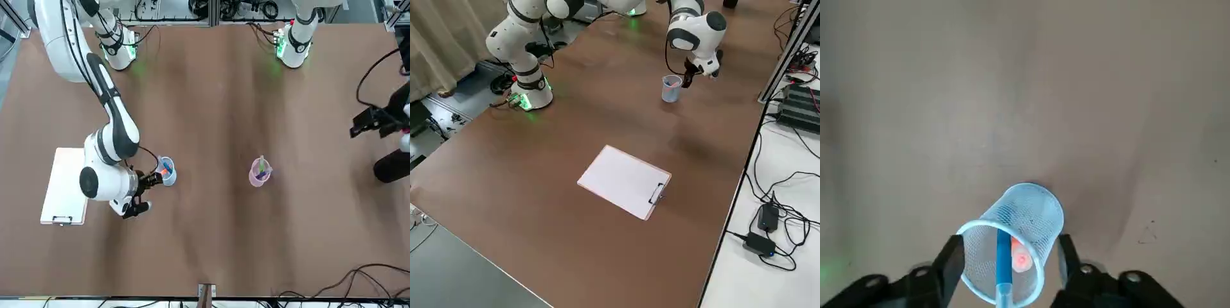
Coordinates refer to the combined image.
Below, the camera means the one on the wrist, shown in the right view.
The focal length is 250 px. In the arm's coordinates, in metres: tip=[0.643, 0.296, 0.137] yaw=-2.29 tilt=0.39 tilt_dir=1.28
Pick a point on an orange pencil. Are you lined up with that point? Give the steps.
Orange pencil: at (1022, 260)
Going straight down, the gripper lands at: (1060, 173)
Gap right in the image ≈ -0.019 m
Gap up in the image ≈ -0.065 m
Image right, in the arm's axes = (cos(yaw), sin(yaw)) = (cos(-2.29), sin(-2.29)) = (-0.659, -0.752)
Image up, in the arm's axes = (-sin(yaw), cos(yaw)) = (0.752, -0.659)
Move = gap right × image right + gap up × image up = -0.019 × (-0.659, -0.752) + (-0.065) × (0.752, -0.659) = (-0.036, 0.057) m
New position = tip + move = (0.643, 0.296) + (-0.036, 0.057) = (0.607, 0.353) m
Length of the move = √((-0.036)² + 0.057²) = 0.067 m
Lined up (within 0.02 m)? 0.067 ≥ 0.02, so no
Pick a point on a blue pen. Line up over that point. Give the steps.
Blue pen: at (1004, 257)
Going straight down, the gripper lands at: (1060, 173)
Gap right in the image ≈ -0.031 m
Gap up in the image ≈ -0.056 m
Image right, in the arm's axes = (cos(yaw), sin(yaw)) = (cos(-2.29), sin(-2.29)) = (-0.659, -0.752)
Image up, in the arm's axes = (-sin(yaw), cos(yaw)) = (0.752, -0.659)
Move = gap right × image right + gap up × image up = -0.031 × (-0.659, -0.752) + (-0.056) × (0.752, -0.659) = (-0.022, 0.060) m
New position = tip + move = (0.643, 0.296) + (-0.022, 0.060) = (0.621, 0.356) m
Length of the move = √((-0.022)² + 0.060²) = 0.064 m
Lined up already (within 0.02 m)? 0.064 ≥ 0.02, so no
